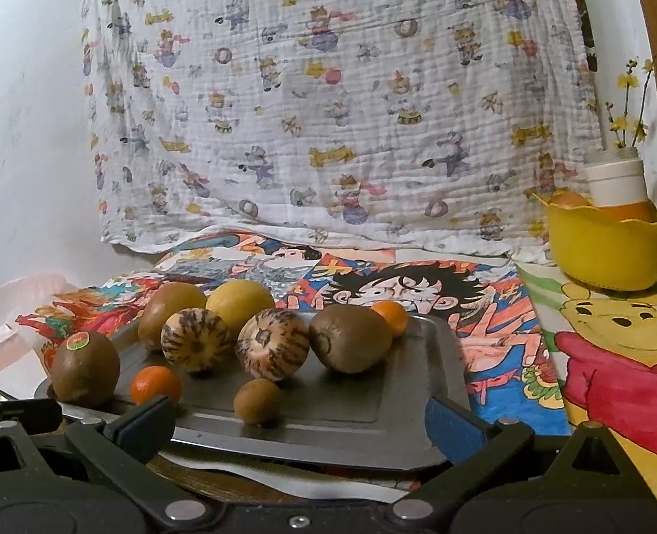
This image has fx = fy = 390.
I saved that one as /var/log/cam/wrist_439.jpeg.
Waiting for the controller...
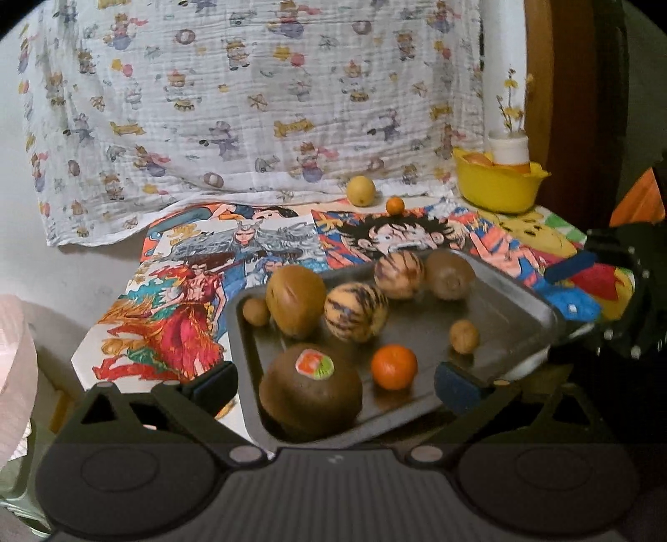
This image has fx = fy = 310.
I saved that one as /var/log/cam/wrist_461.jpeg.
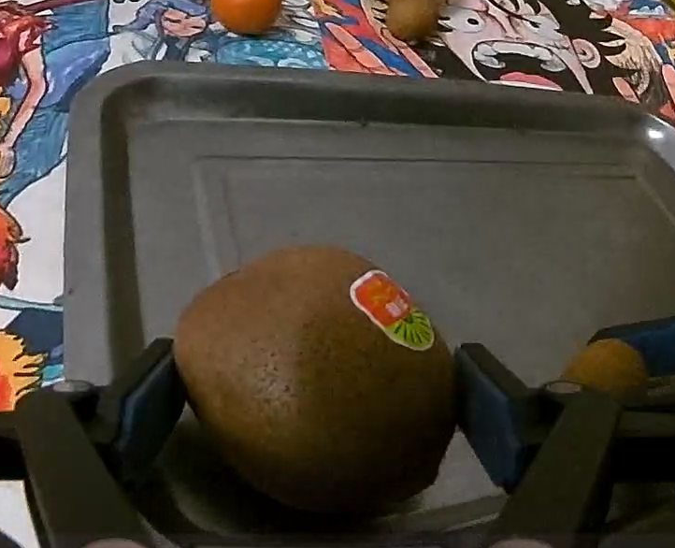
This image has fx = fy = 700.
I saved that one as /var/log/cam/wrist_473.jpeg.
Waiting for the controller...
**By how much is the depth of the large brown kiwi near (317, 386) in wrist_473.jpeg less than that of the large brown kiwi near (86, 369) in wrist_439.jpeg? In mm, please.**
86 mm

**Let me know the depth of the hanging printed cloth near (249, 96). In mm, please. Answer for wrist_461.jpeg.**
about 439 mm

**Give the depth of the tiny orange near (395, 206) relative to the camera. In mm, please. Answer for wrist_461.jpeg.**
about 506 mm

